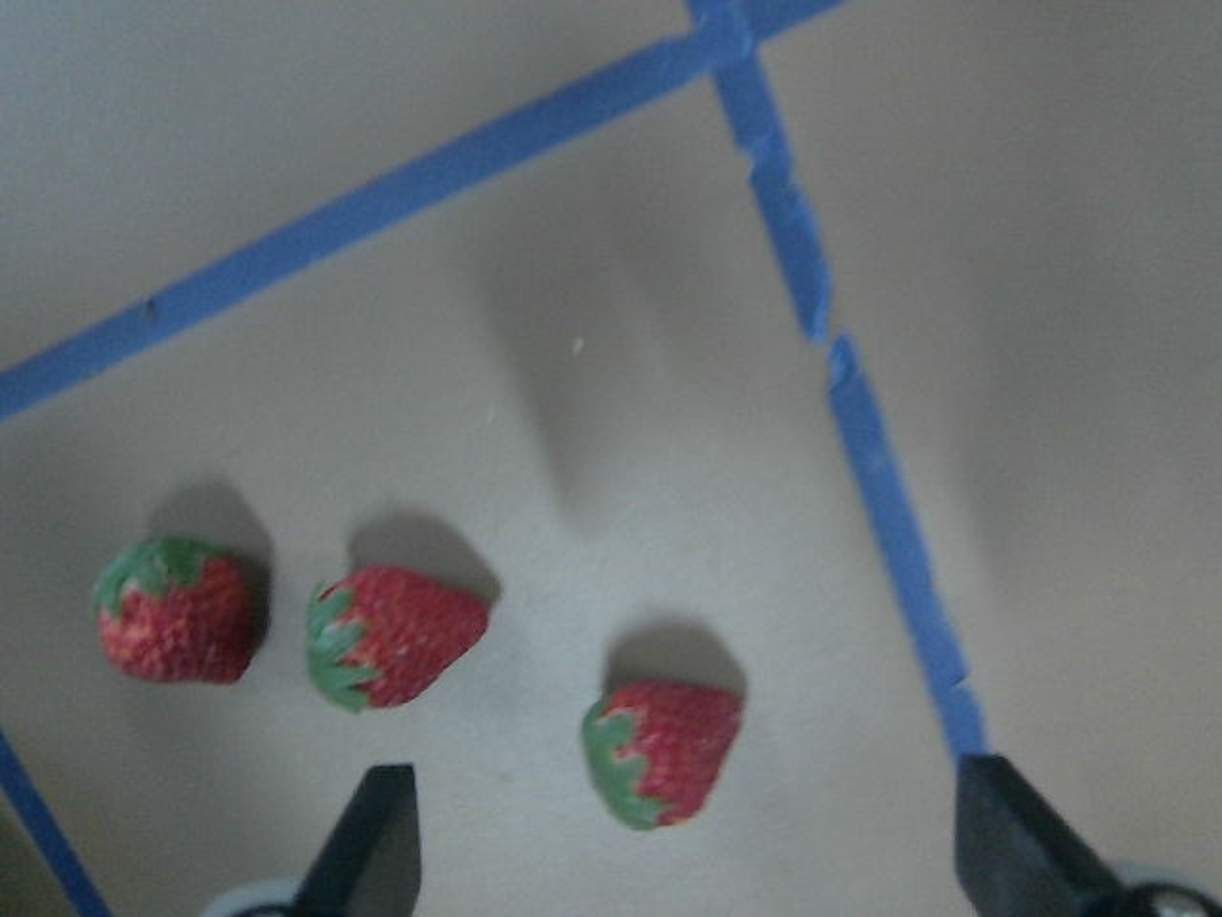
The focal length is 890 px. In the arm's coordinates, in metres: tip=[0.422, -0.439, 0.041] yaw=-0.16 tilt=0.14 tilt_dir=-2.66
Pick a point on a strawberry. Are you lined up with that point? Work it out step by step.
Strawberry: at (388, 629)
Spot straight below the gripper: (688, 692)
Offset right in the picture ≈ -0.063 m
Offset up in the picture ≈ 0.017 m
Picture right, in the arm's axes = (cos(yaw), sin(yaw)) = (cos(-0.16), sin(-0.16)) = (0.987, -0.159)
Picture up, in the arm's axes = (-sin(yaw), cos(yaw)) = (0.159, 0.987)
Move = offset right × picture right + offset up × picture up = -0.063 × (0.987, -0.159) + 0.017 × (0.159, 0.987) = (-0.059, 0.027) m
New position = tip + move = (0.422, -0.439) + (-0.059, 0.027) = (0.363, -0.412) m
Length of the move = √((-0.059)² + 0.027²) = 0.065 m
Lined up (within 0.02 m)? 0.065 ≥ 0.02, so no
